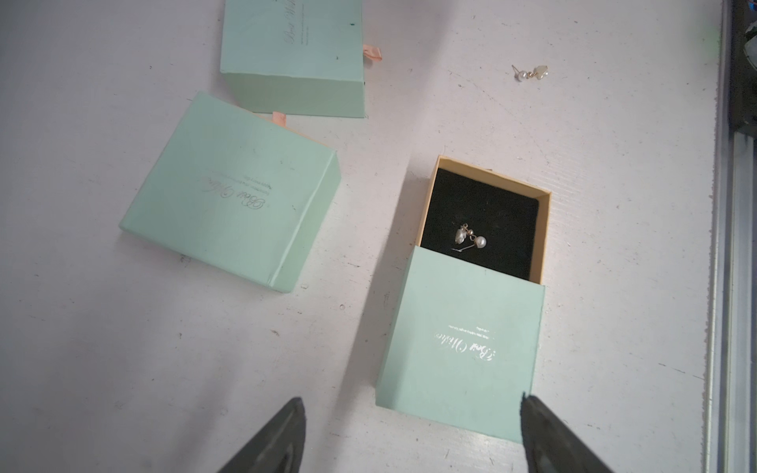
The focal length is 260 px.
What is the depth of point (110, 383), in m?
0.164
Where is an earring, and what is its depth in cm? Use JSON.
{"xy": [540, 73], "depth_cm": 24.4}
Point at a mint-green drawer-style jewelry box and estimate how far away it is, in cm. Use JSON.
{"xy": [455, 377], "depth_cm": 15.8}
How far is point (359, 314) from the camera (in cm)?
18.8
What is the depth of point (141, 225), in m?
0.141
